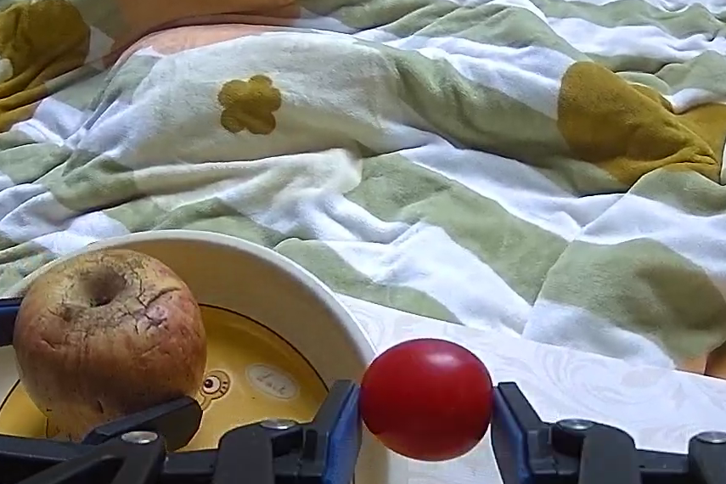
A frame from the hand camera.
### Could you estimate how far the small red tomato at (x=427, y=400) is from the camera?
12.5 centimeters.

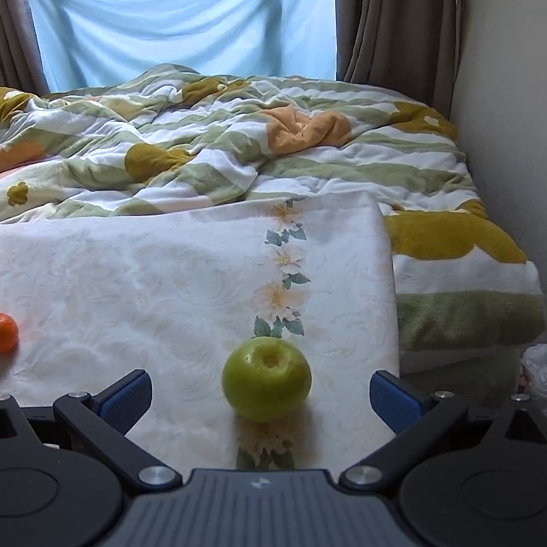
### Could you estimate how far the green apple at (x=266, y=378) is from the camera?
18.3 centimeters.

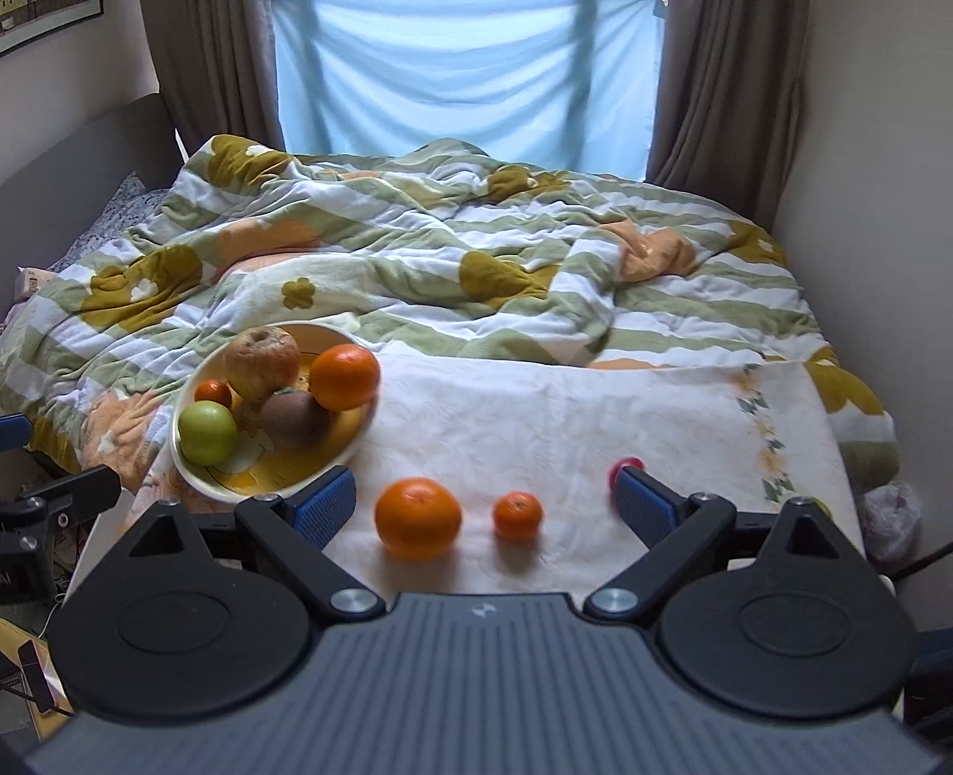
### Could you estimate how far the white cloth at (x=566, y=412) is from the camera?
37.6 centimeters.

